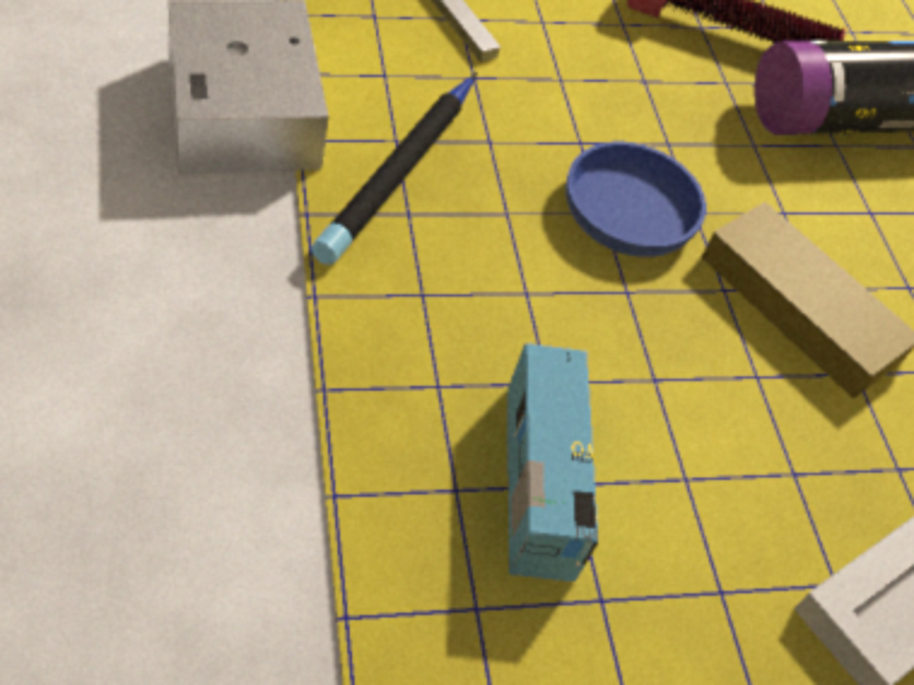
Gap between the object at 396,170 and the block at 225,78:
23 mm
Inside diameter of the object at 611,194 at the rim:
59 mm
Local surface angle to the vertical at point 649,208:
90 deg
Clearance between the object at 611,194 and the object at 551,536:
78 mm
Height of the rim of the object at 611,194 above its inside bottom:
10 mm
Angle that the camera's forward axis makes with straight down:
37 deg
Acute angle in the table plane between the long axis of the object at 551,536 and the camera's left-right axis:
89 deg
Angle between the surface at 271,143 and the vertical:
0 deg
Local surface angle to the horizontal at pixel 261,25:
0 deg
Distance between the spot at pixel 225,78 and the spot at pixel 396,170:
84 mm
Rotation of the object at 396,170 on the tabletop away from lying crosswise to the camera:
62 deg
